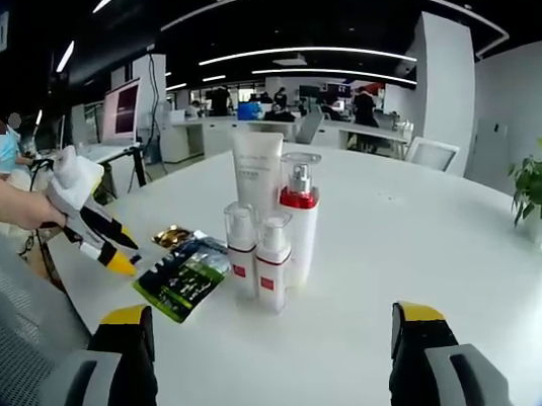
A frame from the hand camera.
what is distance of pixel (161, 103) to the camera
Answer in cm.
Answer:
Approx. 332.0 centimeters
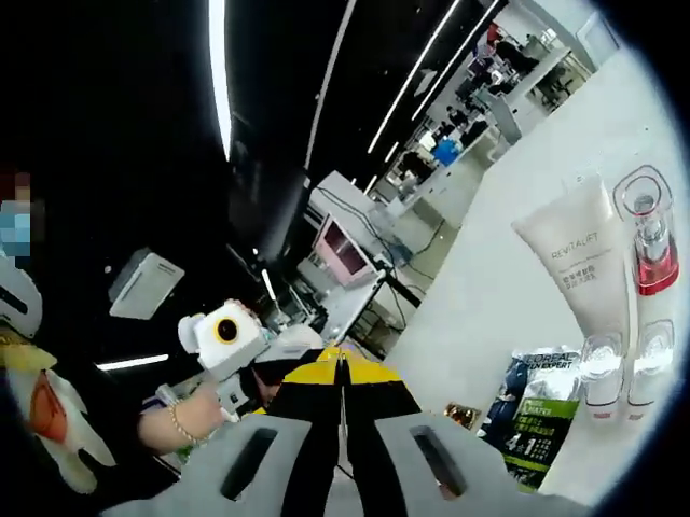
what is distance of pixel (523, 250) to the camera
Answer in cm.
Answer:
Approx. 33.1 centimeters
